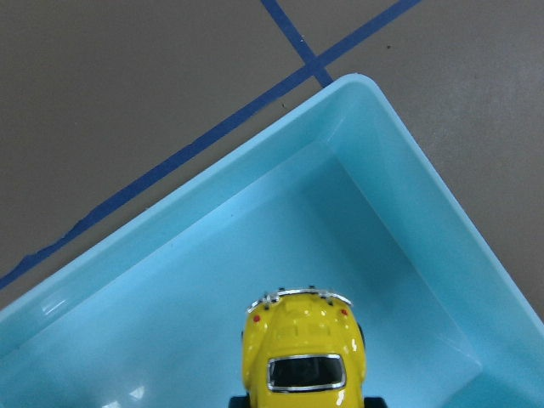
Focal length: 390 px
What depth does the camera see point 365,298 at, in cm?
30 centimeters or so.
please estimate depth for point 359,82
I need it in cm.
Close to 20 centimeters.
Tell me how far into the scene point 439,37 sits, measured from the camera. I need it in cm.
I'd estimate 32 centimeters.
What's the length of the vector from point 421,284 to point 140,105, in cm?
It's about 26 centimeters.
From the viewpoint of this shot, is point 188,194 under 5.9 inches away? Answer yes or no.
No.
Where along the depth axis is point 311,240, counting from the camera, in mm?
About 299 millimeters.
